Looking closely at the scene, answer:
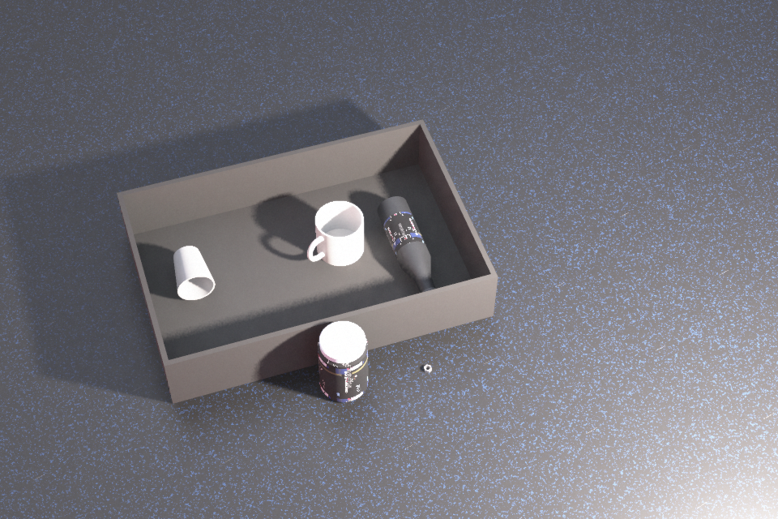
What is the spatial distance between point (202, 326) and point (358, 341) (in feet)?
1.117

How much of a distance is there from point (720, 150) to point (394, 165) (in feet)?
2.182

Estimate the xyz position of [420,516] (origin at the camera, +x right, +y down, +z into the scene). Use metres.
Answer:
(0.051, 0.425, 2.199)

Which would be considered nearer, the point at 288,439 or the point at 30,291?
the point at 288,439

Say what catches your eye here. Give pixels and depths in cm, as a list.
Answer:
- jar (343, 361): 222.8 cm
- mug (338, 233): 255.2 cm

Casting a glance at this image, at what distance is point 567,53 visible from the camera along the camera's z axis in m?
2.868

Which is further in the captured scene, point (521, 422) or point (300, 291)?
point (300, 291)

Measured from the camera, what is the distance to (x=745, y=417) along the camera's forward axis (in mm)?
2319

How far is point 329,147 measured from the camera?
2.541 meters

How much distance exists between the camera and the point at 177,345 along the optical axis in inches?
94.44

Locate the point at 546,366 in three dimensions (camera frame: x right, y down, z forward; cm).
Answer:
(28.2, 19.0, 238.1)

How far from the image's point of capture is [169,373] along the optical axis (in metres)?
2.254

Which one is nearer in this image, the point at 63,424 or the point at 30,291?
the point at 63,424

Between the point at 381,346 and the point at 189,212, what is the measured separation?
18.48 inches

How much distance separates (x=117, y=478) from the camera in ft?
7.344

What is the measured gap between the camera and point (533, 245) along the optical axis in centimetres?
254.7

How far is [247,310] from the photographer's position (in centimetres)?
244.7

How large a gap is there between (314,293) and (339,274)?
63 millimetres
